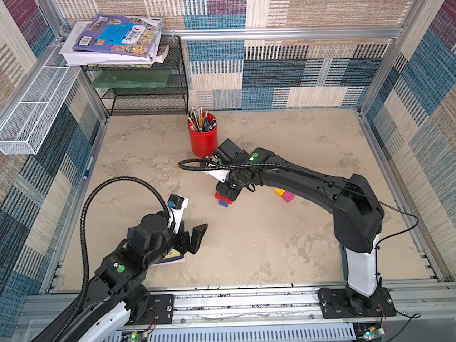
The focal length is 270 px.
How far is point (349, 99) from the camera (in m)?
1.239
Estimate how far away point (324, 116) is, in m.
1.230
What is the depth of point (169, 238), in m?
0.674
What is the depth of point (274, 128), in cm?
117.3
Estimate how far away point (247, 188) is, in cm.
78.5
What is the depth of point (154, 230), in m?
0.586
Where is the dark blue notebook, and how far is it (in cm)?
(174, 254), 82.6 cm
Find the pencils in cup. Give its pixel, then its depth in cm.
(199, 120), 102.3 cm
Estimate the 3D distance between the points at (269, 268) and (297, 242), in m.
0.125
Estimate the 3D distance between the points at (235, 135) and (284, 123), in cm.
23.4
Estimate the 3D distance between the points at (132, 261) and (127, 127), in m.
0.700
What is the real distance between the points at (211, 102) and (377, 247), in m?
0.868
